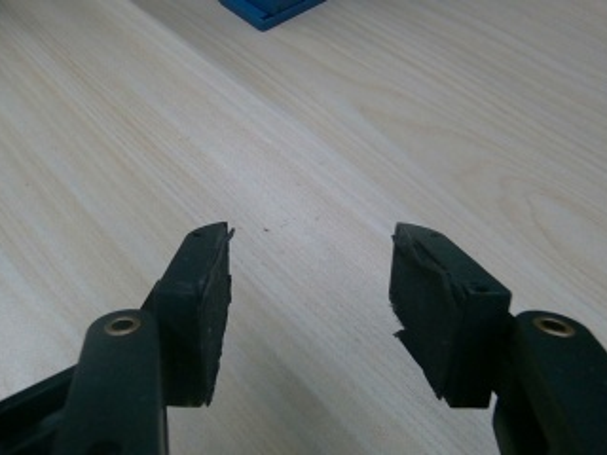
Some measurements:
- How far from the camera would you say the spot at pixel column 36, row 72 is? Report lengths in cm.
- Roughly 19.9 centimeters
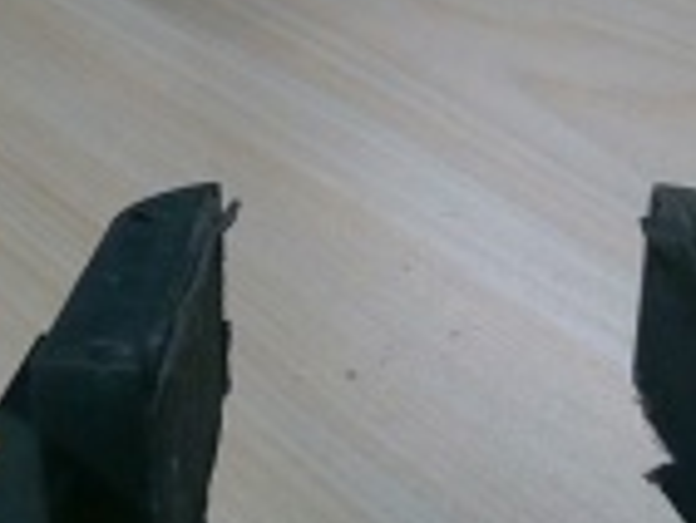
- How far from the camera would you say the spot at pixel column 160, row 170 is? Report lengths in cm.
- Roughly 24.5 centimeters
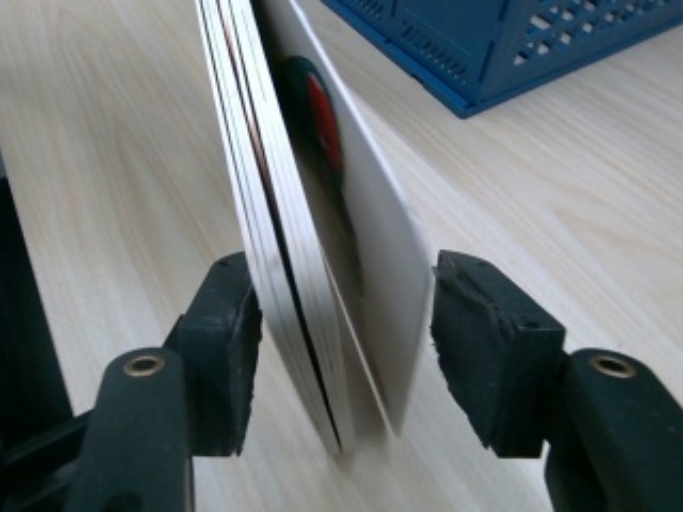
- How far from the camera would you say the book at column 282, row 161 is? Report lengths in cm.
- Roughly 8.2 centimeters
